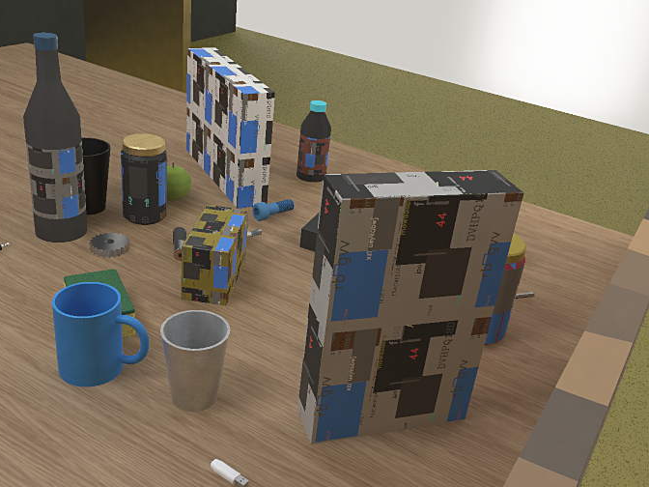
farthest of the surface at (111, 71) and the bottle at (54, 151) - The surface at (111, 71).
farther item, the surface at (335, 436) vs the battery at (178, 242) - The battery at (178, 242).
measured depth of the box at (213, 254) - 943 millimetres.
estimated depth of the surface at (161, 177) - 1132 millimetres.
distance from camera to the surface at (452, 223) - 676 millimetres.
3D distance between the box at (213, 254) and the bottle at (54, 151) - 286 millimetres.
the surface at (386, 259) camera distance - 673 millimetres.
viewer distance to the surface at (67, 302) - 820 millimetres.
